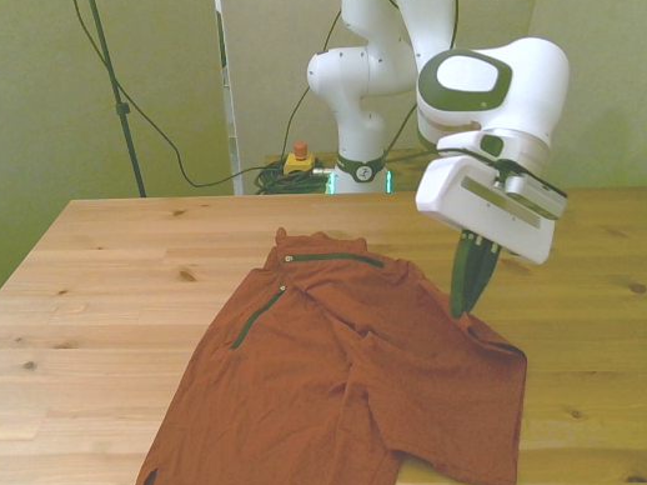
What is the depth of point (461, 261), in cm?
59.1
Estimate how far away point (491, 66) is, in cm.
57.9
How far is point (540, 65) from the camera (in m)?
0.577
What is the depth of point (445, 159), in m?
0.567
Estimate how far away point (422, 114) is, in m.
0.642
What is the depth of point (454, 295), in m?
0.593
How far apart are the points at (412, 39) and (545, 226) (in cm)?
33.9
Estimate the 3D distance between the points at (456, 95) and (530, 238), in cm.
19.7
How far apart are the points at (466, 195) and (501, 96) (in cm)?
12.6
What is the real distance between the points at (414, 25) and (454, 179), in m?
0.305
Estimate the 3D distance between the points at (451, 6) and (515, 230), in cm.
35.0
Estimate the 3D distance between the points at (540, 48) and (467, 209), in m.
0.216
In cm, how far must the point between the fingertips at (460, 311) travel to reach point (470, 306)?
1.4
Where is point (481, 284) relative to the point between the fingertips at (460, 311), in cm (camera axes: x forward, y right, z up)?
-0.3, 2.4, 3.3
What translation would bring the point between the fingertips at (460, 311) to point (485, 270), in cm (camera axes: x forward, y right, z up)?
-0.2, 2.9, 5.0
